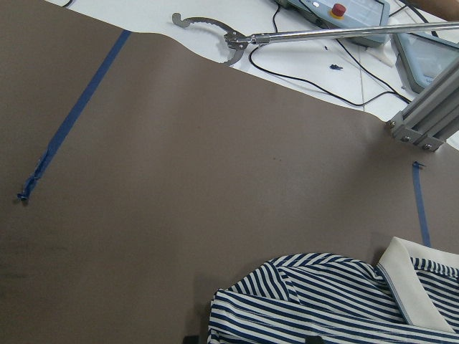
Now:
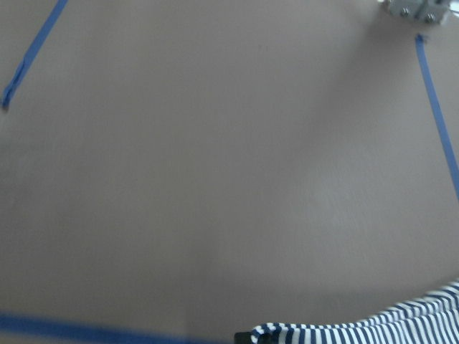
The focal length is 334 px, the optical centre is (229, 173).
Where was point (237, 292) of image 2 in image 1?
out of view
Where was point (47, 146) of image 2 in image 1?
[62, 250]
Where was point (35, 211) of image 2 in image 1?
[42, 325]
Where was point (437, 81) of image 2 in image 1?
[429, 211]
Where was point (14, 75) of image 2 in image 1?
[37, 164]
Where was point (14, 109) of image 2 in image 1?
[33, 203]
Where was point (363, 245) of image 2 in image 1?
out of view
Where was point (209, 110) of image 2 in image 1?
[222, 222]
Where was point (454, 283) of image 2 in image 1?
out of view
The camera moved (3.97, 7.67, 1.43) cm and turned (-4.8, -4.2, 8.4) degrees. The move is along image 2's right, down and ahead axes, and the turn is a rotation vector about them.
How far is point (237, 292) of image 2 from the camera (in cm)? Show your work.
In image 1: out of view, so can't triangulate
Depth ≈ 22.5 cm
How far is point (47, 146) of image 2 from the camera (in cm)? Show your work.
In image 1: (62, 250)
Lens distortion: small
Corrected for the turn = (62, 250) rotated by (4.8, 4.2, -8.4) degrees = (104, 240)
Disparity in y = 240 - 146 = 94 px
Pixels from centre = 240 - 173 = 67 px
Depth = (focal length * move down - pixels from centre * move ahead) / disparity = (334 * 7.67 - 67 * 1.43) / 94 = (2561.78 - 95.81) / 94 = 2465.97 / 94 = 26.2 cm
